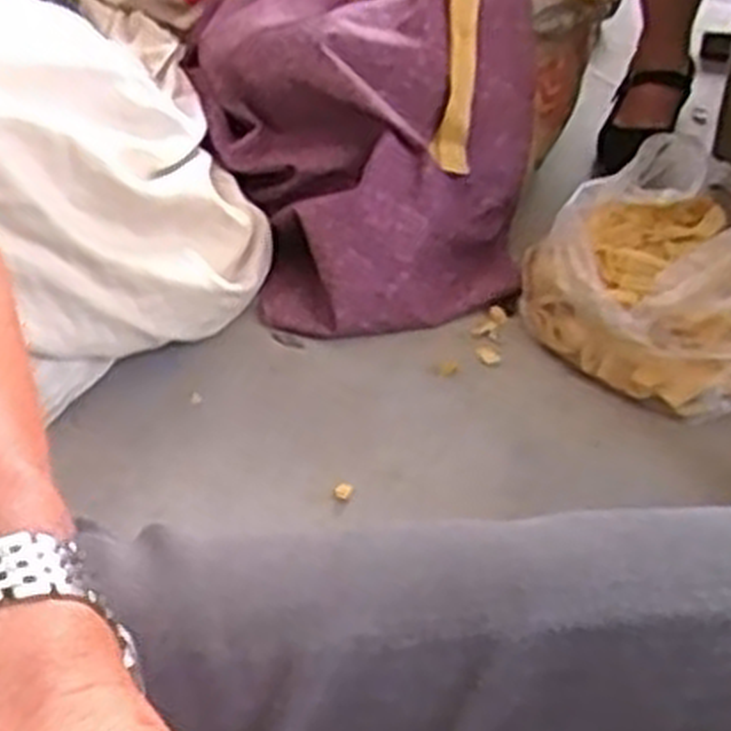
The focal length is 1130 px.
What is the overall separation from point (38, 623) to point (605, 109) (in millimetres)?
1319

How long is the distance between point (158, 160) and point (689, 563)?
32.00 inches

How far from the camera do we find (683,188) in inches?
44.14

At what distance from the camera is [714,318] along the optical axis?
1.040m

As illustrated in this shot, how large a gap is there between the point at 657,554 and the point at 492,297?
822 mm

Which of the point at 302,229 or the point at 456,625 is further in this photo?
the point at 302,229

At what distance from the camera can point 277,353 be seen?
111.0 cm

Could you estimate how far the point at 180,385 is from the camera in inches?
42.00

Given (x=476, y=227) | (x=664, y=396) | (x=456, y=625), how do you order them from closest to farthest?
(x=456, y=625) < (x=664, y=396) < (x=476, y=227)

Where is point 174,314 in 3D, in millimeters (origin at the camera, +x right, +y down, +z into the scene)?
(-167, -43, 1007)

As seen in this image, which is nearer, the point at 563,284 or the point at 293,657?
the point at 293,657

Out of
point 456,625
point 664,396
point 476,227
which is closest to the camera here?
point 456,625

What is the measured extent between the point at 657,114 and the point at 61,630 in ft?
4.115

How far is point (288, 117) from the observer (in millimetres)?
1203

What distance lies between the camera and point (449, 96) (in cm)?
120.1

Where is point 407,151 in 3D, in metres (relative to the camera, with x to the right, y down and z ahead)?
(0.041, -0.206, 1.114)

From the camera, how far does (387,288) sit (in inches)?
42.99

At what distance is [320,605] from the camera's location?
0.335 m

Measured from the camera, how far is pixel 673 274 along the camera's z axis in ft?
3.366

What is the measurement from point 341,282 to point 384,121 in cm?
16.3

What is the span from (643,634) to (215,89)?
3.462 ft

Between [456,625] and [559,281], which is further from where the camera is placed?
[559,281]

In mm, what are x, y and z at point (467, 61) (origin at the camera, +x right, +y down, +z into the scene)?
(105, -310, 1184)
